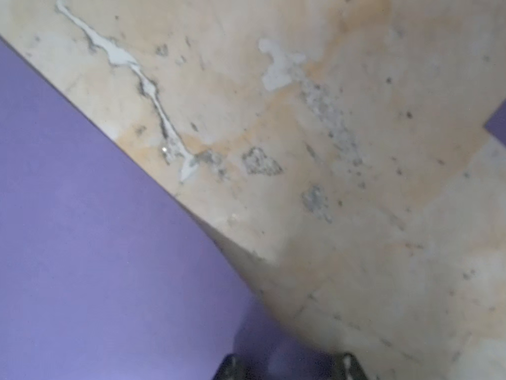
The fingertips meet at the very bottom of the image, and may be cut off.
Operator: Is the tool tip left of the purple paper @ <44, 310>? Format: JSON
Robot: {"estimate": false}
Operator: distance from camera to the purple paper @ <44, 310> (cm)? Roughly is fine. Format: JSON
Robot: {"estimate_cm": 11}
